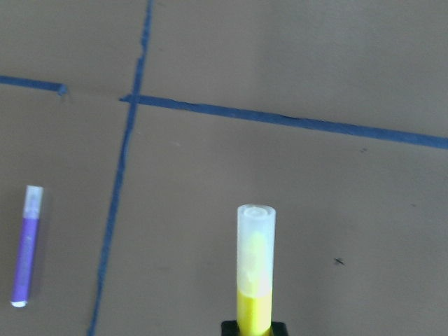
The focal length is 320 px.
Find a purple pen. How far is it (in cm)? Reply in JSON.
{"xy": [26, 244], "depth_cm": 35.8}
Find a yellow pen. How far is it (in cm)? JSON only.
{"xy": [256, 281], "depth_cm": 13.1}
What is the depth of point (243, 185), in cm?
32.6
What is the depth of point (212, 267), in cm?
32.6
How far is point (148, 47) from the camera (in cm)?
35.9
